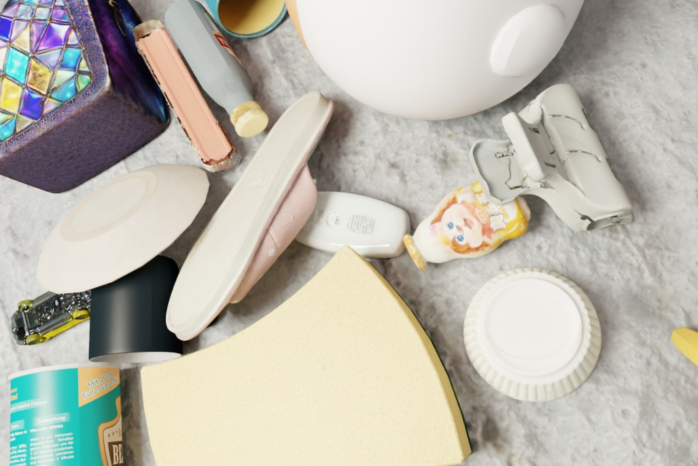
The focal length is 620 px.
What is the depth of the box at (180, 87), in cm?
65.9
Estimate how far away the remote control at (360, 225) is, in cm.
59.8
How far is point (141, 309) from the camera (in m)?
0.569
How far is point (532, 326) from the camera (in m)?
0.483
